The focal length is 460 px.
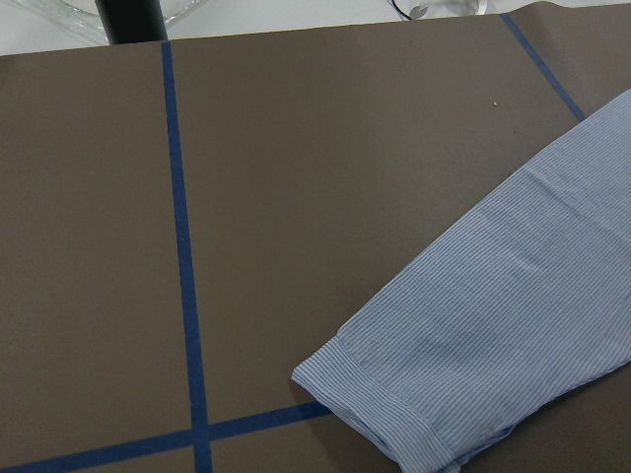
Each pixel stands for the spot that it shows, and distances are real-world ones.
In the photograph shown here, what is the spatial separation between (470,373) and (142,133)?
0.337 m

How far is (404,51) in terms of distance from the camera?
1.652 ft

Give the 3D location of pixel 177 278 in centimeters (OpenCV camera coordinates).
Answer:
(-10.2, 2.9, 33.9)

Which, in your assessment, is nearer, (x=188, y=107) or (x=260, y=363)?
(x=260, y=363)

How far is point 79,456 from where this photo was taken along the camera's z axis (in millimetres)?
271

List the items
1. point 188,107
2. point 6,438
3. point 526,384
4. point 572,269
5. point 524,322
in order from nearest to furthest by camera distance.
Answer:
1. point 6,438
2. point 526,384
3. point 524,322
4. point 572,269
5. point 188,107

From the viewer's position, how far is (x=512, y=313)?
0.340 meters

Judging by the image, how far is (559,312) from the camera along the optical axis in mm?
344

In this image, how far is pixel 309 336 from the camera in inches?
12.68

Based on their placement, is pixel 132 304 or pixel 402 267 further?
pixel 402 267

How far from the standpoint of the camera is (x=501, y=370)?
12.41 inches

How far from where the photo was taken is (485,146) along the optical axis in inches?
17.11

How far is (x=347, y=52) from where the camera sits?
49.7cm

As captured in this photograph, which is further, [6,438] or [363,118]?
[363,118]

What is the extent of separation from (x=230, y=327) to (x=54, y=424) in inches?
4.72

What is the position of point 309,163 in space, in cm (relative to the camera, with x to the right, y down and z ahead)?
(-0.6, -6.8, 40.8)

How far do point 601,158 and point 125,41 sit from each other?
1.721ft

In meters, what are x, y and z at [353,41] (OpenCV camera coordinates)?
(0.041, -0.218, 0.507)

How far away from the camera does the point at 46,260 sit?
0.339 meters

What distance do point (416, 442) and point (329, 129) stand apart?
0.279 m

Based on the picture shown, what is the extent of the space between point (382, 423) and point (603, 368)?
16.9cm

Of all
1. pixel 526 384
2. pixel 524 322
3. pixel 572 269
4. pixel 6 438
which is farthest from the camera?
pixel 572 269

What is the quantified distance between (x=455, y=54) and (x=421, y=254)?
0.881 ft
